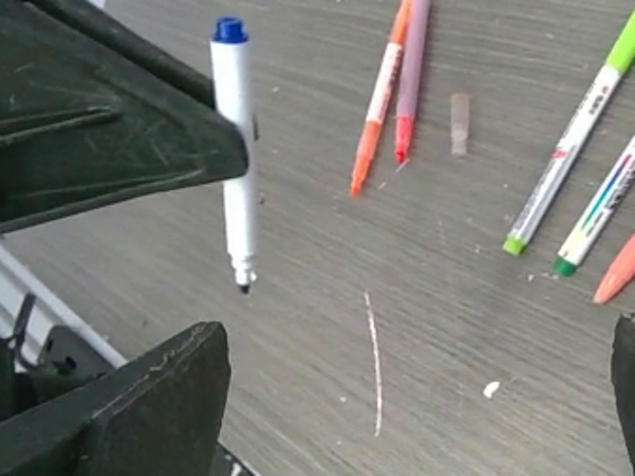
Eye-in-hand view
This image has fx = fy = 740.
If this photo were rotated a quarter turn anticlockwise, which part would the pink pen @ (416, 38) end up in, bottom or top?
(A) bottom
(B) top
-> B
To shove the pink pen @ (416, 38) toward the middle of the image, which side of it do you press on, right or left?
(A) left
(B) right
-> B
